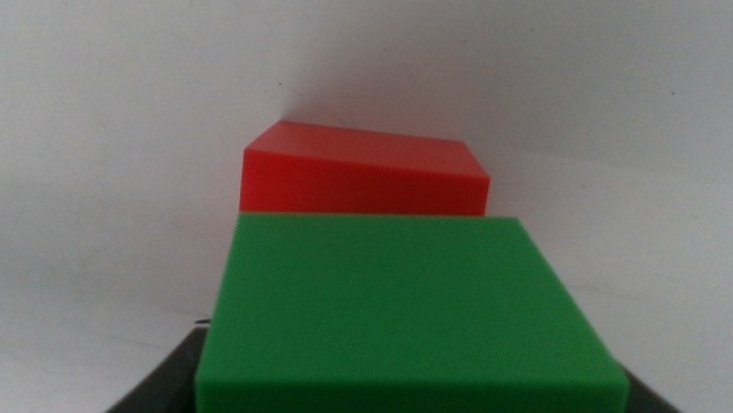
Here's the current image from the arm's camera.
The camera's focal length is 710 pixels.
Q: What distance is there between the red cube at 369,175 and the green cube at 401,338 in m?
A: My estimate is 0.055 m.
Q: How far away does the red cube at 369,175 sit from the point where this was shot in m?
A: Roughly 0.144 m.
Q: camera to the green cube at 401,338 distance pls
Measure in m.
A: Roughly 0.094 m.
